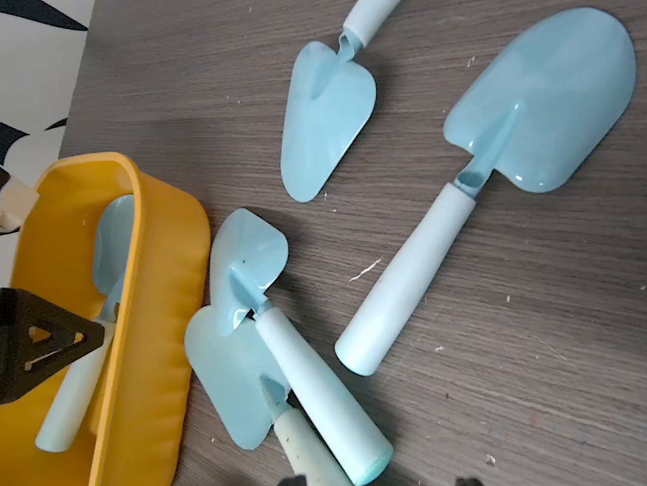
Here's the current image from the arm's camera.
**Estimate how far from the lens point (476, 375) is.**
Estimated at 18.9 cm.

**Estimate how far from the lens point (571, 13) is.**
Estimated at 18.4 cm.

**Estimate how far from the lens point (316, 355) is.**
Estimated at 22.8 cm.

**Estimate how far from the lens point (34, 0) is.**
Estimated at 53.5 cm.

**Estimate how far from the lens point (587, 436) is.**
Estimated at 15.5 cm.

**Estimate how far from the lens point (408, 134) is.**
Estimated at 23.9 cm.

